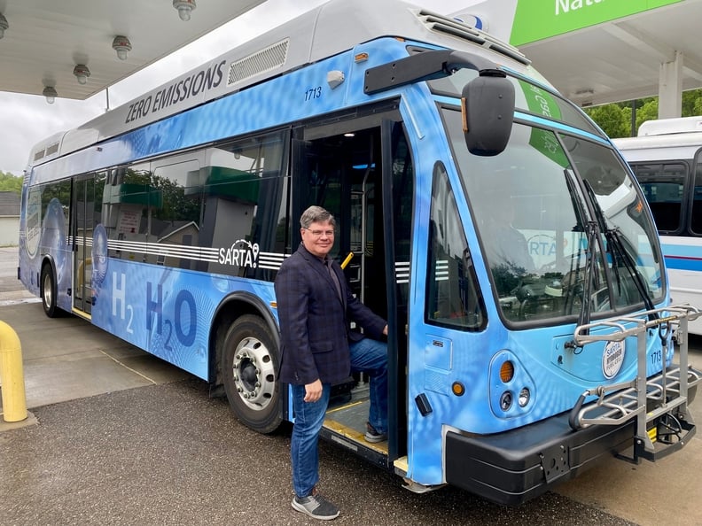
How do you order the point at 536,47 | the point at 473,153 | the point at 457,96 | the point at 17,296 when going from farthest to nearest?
1. the point at 17,296
2. the point at 536,47
3. the point at 457,96
4. the point at 473,153

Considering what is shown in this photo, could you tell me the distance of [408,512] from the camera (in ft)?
11.2

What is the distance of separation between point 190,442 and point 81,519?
1189 millimetres

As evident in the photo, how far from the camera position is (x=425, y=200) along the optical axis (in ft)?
10.0

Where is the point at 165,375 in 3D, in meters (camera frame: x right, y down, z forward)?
(-2.21, 1.34, 6.55)

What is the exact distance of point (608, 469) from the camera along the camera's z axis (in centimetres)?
402

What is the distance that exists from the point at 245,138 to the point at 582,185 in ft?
8.83

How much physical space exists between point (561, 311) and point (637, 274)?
0.89 metres

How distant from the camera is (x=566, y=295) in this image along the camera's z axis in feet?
10.5

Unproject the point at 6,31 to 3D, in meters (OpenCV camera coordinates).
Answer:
(-5.19, -3.50, 8.29)

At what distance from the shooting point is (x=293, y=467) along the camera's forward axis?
3.38 meters

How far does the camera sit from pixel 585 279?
128 inches

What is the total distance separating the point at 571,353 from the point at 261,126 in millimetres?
2871

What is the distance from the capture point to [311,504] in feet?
11.0

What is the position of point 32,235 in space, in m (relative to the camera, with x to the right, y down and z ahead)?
(-6.46, -0.57, 11.14)

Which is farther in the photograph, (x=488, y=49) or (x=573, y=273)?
(x=488, y=49)

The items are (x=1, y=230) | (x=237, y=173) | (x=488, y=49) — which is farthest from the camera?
(x=1, y=230)

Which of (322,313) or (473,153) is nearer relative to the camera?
(473,153)

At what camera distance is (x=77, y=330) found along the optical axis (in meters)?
9.12

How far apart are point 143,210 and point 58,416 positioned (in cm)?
236

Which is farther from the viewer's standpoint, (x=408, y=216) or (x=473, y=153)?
(x=408, y=216)

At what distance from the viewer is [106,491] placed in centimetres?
371

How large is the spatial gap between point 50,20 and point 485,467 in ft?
27.7
